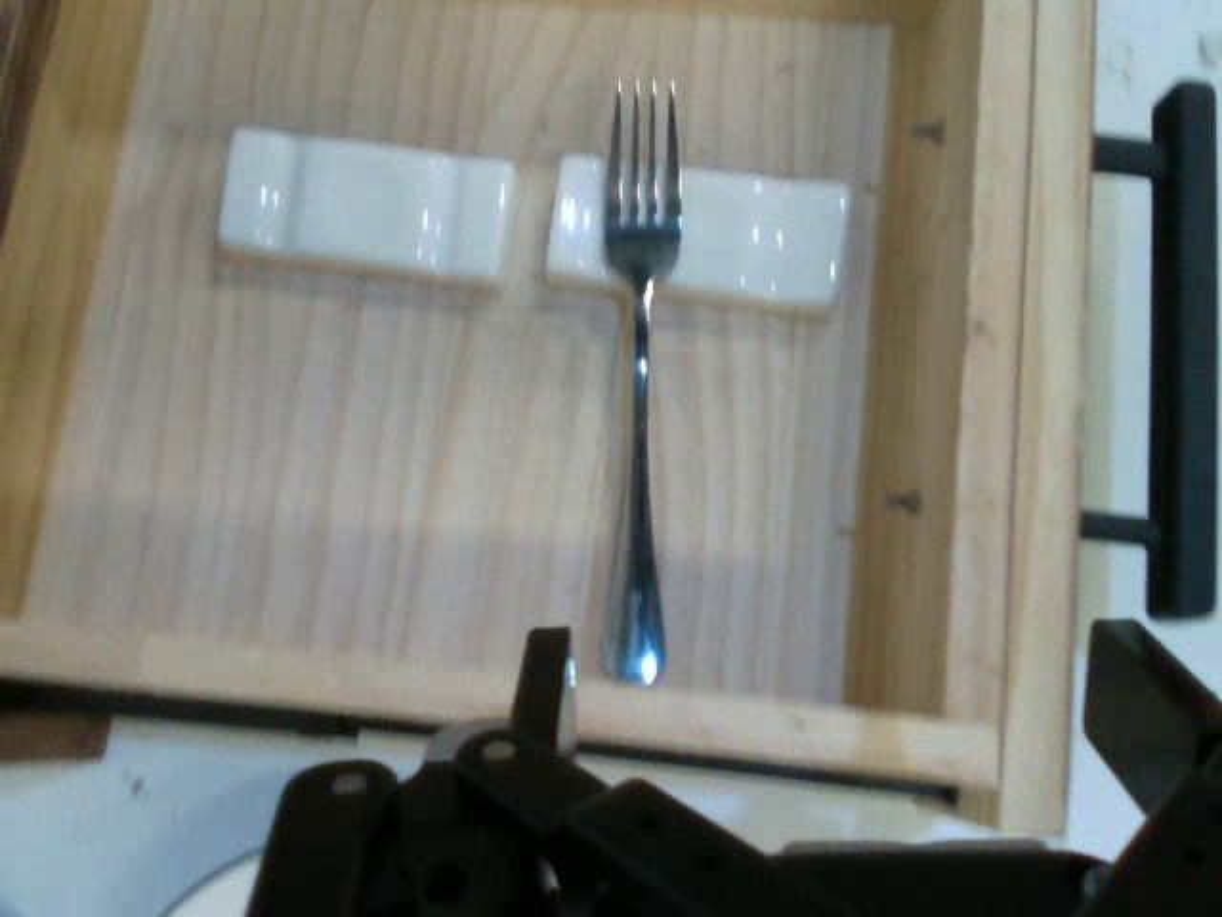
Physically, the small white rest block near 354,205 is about 4.1 inches in length.
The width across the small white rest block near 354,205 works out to 1.8 inches.
